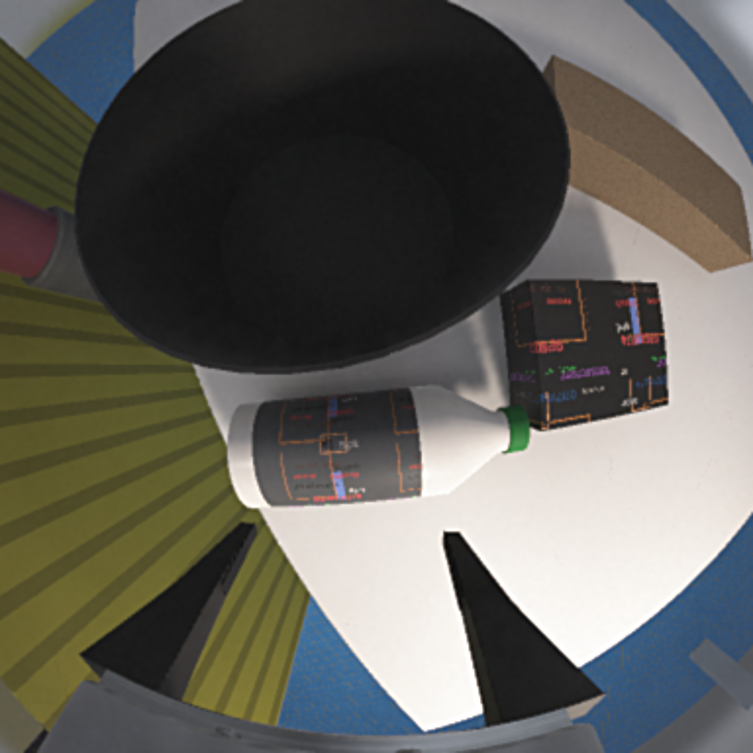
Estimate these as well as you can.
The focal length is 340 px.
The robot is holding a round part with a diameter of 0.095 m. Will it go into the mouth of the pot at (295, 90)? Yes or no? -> Yes.
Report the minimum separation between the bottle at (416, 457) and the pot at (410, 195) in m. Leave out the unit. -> 0.022
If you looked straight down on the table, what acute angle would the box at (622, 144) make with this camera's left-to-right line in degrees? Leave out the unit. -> 14
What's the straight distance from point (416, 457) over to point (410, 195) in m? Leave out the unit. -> 0.186
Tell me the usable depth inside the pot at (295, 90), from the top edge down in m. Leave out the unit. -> 0.136
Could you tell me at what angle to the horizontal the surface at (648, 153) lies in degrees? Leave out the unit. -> 0
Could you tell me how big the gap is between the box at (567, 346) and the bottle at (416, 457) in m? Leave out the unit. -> 0.007
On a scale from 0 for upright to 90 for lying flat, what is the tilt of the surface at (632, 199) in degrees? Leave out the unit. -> 0
